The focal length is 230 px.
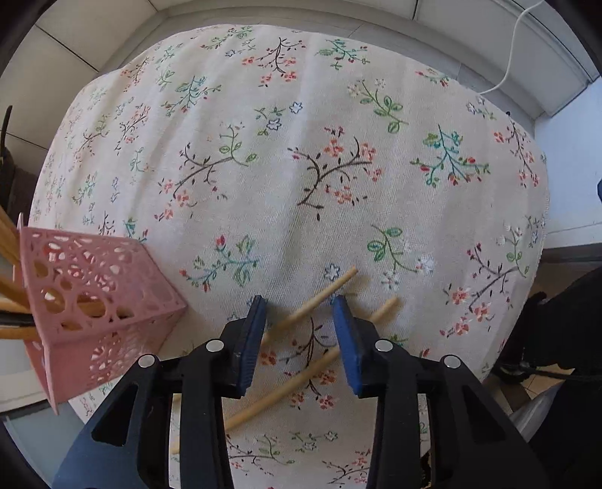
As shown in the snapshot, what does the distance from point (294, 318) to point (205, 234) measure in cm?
7.3

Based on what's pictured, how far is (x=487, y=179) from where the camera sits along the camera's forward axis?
0.359 ft

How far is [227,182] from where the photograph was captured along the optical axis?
0.13 metres

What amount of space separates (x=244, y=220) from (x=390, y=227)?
0.08 meters

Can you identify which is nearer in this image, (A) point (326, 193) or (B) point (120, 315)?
(B) point (120, 315)

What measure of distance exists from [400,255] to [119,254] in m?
0.16

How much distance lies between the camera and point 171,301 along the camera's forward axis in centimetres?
12.1

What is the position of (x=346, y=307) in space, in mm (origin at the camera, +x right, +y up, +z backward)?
(22, -30, -108)

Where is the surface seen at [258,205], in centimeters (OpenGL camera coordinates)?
(-2.4, 2.3, -12.9)

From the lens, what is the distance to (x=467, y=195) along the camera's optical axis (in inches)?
4.38

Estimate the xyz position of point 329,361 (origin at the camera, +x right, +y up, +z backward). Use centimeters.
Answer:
(1.6, -6.5, -11.8)

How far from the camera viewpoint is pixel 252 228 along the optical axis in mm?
129

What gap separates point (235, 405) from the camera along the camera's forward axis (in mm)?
125

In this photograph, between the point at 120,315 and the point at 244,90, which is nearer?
the point at 120,315

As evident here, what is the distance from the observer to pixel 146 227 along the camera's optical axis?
0.462 feet

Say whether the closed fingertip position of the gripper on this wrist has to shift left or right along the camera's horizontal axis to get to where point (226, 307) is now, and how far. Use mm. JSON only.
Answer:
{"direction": "left", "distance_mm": 44}

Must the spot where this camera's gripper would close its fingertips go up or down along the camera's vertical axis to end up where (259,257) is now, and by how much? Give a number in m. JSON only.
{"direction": "up", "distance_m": 0.028}

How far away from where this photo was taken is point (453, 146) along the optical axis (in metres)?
0.11

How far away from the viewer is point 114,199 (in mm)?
150

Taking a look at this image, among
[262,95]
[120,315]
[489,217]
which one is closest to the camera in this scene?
[120,315]

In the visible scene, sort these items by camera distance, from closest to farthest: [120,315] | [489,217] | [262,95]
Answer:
1. [120,315]
2. [489,217]
3. [262,95]

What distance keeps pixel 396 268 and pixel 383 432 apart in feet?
0.29

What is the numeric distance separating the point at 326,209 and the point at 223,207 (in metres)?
0.06

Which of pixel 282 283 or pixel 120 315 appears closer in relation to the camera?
pixel 120 315

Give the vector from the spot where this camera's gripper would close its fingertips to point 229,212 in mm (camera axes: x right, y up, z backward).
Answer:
(-42, 54, -1)

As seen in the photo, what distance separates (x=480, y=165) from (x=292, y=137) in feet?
0.41

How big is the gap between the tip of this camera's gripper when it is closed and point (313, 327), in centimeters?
1.5
